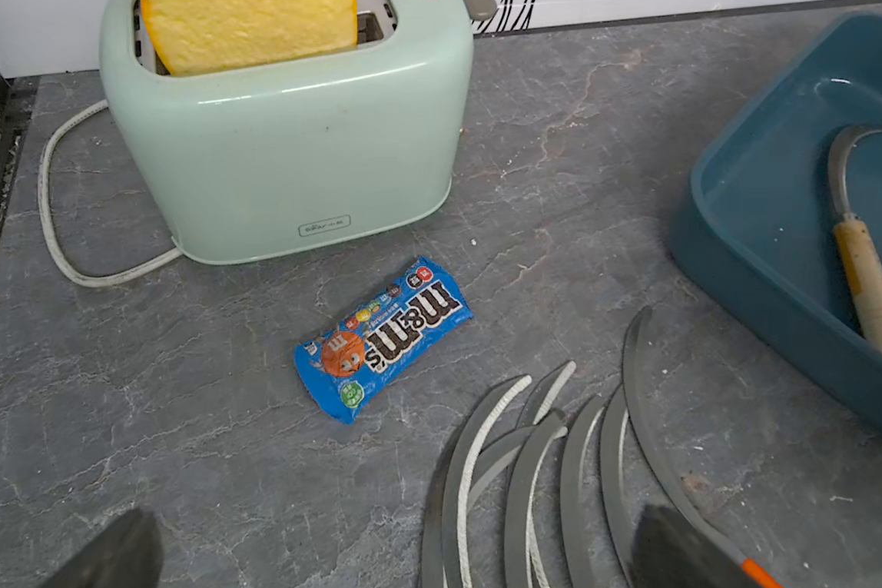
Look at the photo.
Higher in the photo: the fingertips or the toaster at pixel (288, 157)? the toaster at pixel (288, 157)
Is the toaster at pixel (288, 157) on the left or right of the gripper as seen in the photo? left
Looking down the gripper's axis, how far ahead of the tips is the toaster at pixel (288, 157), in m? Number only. 0.236
